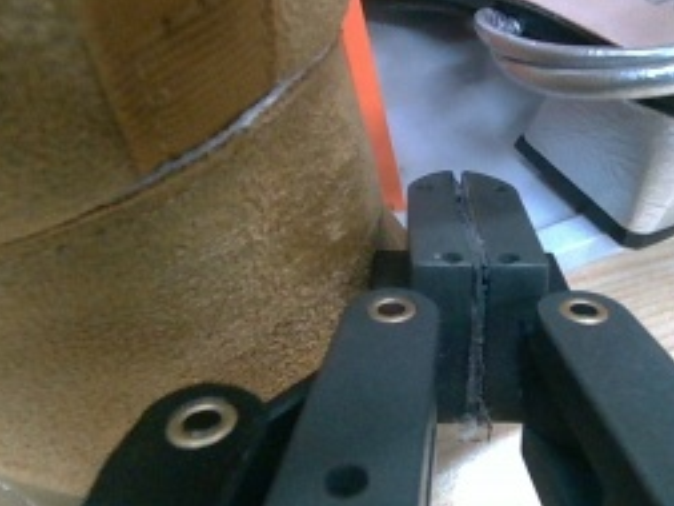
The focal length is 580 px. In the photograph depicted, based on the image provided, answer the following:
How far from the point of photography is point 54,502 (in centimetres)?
12.2

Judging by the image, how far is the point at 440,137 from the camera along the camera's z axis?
180 mm

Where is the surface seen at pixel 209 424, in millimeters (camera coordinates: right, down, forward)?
(-14, 19, 66)

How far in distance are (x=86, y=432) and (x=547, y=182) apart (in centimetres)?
13.3

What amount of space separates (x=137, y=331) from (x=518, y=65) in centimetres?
8.7

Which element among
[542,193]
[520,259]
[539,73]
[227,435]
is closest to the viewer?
[227,435]

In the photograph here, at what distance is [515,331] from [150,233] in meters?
0.054

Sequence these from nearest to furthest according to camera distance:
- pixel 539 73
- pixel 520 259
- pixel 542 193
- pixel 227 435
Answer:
pixel 227 435 → pixel 520 259 → pixel 539 73 → pixel 542 193

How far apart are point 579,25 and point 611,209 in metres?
0.050

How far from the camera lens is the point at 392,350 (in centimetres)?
7.0

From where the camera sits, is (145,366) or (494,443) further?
(494,443)

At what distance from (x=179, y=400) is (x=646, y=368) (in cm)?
5.2

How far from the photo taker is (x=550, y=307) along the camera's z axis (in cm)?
7.6

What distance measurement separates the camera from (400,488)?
5.1cm

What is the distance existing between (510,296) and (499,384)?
0.046ft

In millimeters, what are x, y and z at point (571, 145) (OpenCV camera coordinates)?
(64, -29, 149)

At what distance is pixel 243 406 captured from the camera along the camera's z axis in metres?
0.065

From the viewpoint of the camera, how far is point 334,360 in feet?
0.226

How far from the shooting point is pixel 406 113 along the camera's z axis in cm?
18.6

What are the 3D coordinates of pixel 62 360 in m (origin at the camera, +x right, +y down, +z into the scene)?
(-0.040, 0.016, 0.092)

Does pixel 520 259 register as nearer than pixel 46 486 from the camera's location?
Yes

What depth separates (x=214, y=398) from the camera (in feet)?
0.218

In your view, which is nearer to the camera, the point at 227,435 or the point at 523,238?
the point at 227,435
